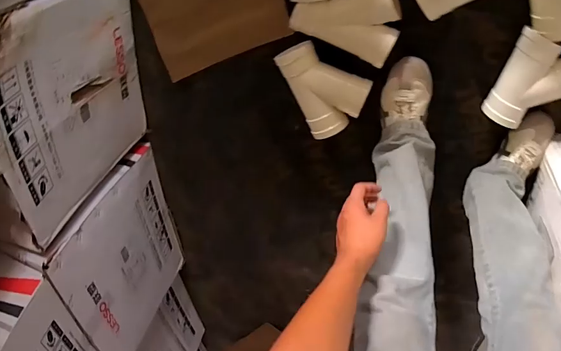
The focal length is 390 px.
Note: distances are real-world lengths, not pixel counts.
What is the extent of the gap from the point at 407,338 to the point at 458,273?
0.711 meters

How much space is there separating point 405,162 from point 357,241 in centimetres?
23.2

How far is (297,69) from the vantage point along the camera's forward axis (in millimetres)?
744

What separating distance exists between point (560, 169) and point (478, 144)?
205mm

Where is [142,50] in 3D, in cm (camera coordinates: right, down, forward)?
(-36.7, -30.9, 92.0)

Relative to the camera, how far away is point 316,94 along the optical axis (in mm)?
759

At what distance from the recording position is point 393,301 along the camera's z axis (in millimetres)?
476

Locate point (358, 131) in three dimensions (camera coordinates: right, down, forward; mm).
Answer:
(172, -99, 862)

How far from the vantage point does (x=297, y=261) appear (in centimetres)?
125.8

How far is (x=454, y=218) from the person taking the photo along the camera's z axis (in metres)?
0.940

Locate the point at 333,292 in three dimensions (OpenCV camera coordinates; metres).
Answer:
(0.058, 0.134, 0.439)

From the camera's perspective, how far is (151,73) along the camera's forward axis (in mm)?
937

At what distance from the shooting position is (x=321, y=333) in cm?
38.1

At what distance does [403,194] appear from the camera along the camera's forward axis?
0.635 m

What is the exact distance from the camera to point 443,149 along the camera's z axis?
0.840 metres
